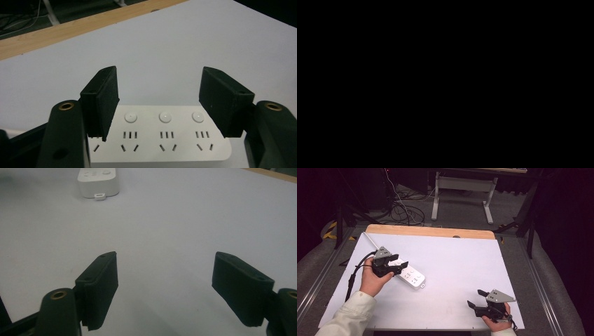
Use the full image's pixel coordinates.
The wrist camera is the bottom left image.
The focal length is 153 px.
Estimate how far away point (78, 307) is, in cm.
6.3
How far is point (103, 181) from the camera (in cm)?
26.0
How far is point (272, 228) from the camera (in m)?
0.227
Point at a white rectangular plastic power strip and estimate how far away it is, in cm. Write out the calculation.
Location: (97, 181)
Endpoints: (78, 184), (118, 184)
Apparent span = 118 - 78 = 40 px
True span ≈ 6.8 cm
Distance = focal length · true span / apparent span = 153 · 6.8 / 40 = 26.0 cm
